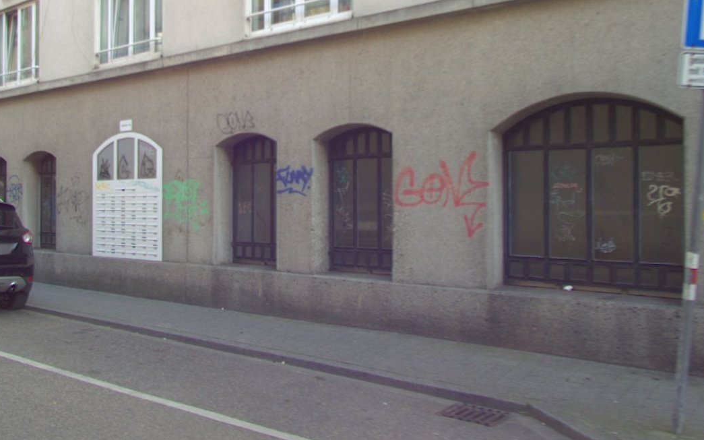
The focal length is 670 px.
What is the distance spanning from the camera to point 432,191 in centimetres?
755

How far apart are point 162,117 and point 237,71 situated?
1.63 meters

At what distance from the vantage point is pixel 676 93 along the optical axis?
20.7ft

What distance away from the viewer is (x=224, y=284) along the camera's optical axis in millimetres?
9140

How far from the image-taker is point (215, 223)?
9302mm

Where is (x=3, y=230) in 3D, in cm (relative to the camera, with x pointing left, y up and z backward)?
(474, -15, -862)

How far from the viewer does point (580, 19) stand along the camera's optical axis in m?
6.73

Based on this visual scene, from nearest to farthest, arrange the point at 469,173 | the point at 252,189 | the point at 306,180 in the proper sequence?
the point at 469,173 < the point at 306,180 < the point at 252,189

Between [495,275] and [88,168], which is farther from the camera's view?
[88,168]

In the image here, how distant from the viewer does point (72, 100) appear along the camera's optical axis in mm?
11061

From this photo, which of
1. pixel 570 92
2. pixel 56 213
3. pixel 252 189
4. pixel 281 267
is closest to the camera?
pixel 570 92

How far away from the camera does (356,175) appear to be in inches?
335

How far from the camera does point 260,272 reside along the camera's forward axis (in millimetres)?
8866

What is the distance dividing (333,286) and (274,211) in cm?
153

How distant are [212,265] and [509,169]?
420 cm

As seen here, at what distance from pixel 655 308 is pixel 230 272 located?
506cm

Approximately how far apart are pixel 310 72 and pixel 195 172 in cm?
238

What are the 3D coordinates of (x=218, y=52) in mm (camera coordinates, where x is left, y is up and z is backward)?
(1827, 2245, -9015)

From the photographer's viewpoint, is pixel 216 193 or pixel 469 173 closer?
pixel 469 173

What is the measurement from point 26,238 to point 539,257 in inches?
265

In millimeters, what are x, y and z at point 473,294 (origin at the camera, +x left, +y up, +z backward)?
(-1235, -742, -7289)

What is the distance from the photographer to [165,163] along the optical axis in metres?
9.81
